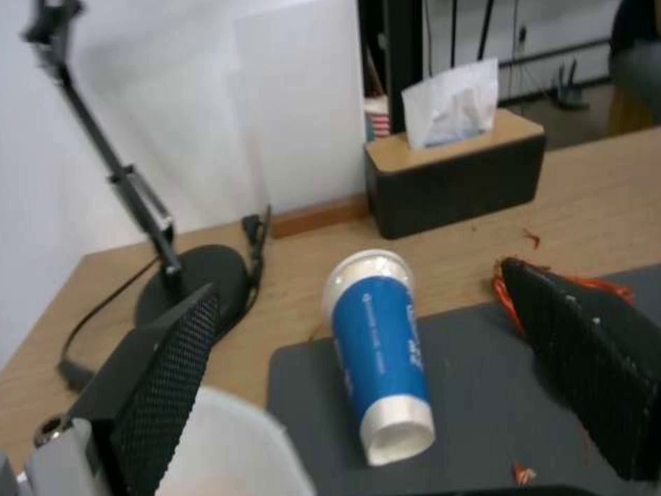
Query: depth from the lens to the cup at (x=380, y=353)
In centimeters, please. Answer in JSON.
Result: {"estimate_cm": 26.3}
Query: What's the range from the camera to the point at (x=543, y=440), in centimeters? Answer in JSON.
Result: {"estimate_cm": 27.1}
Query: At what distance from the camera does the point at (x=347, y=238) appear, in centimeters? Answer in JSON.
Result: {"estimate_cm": 49.6}
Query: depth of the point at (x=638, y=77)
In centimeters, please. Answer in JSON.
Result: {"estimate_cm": 141.7}
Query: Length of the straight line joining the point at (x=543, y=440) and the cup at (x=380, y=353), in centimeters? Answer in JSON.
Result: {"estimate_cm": 14.4}
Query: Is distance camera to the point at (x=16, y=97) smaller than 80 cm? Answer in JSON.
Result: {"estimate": true}
